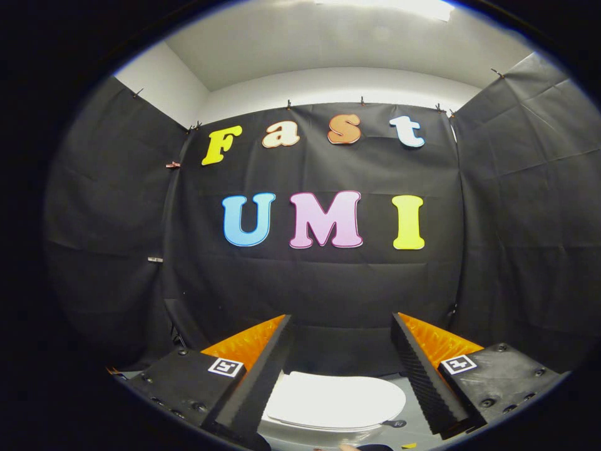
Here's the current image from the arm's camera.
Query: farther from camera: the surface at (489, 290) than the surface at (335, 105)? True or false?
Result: false
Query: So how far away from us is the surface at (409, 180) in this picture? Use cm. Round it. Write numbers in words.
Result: ninety-three centimetres
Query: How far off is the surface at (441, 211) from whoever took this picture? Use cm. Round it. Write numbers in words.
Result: eighty-six centimetres
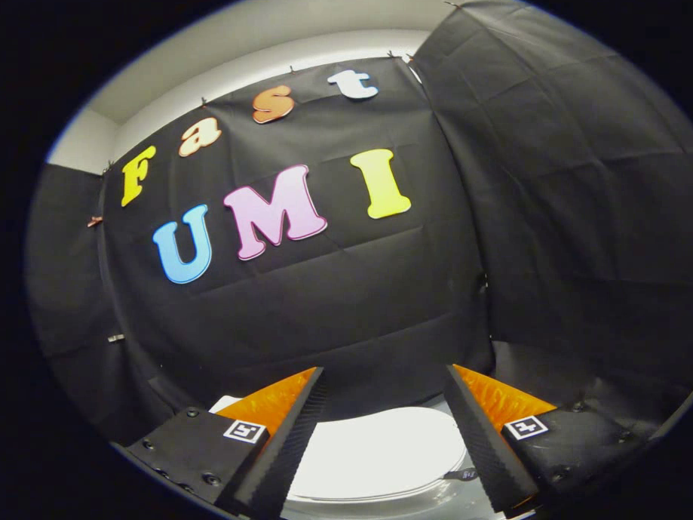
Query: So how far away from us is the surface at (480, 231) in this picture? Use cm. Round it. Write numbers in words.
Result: eighty-three centimetres
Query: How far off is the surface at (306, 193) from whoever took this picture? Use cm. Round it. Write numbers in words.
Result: eighty-six centimetres
